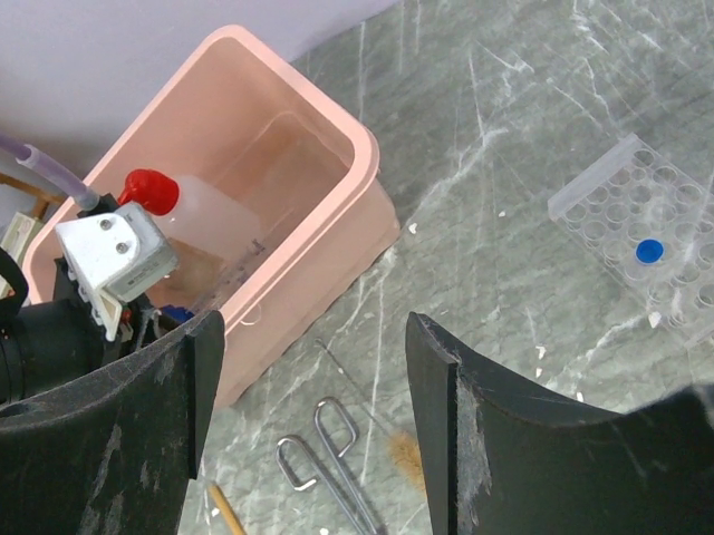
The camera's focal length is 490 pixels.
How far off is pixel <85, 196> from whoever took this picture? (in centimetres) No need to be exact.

26 centimetres.

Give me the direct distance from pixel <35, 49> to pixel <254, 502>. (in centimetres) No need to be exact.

49 centimetres.

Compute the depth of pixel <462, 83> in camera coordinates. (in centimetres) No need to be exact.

46 centimetres.

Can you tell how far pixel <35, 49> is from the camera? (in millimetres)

467 millimetres.

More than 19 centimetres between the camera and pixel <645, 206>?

Yes.

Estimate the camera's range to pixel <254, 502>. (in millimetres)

424 millimetres.

